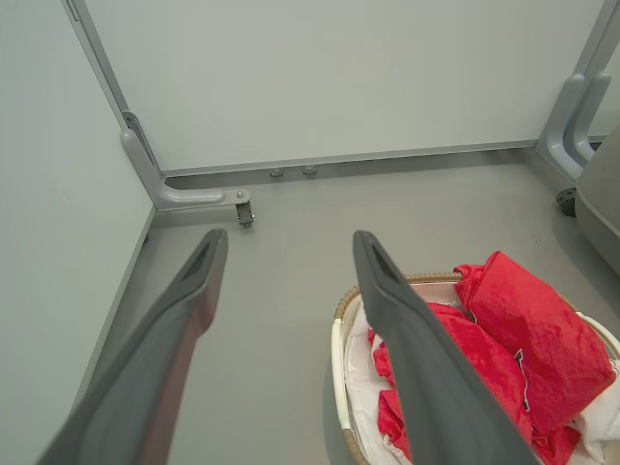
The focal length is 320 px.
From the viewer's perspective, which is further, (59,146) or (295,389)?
(295,389)

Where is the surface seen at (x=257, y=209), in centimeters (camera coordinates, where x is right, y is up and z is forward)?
(-12.7, 5.7, 76.1)

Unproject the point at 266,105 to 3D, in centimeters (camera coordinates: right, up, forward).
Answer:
(-9.1, 27.2, 65.8)

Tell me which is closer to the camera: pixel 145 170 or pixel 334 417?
pixel 334 417

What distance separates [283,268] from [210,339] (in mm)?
193

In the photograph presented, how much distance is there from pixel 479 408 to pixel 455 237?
67.9 cm

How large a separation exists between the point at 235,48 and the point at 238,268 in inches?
16.89

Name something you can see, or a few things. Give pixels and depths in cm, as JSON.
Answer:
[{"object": "clothing", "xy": [539, 336], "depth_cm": 35.4}]

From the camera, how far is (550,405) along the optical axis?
0.343 metres

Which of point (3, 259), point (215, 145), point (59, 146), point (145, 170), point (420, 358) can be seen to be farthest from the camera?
point (215, 145)

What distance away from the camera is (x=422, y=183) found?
0.808 meters

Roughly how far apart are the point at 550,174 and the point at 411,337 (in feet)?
3.129

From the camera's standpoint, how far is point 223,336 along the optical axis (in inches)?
21.27

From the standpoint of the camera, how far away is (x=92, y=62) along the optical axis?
1.494 ft

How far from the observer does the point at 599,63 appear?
0.672 meters

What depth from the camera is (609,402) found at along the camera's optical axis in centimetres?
32.3

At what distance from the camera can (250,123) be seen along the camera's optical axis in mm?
682

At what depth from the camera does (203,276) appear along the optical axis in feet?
0.278
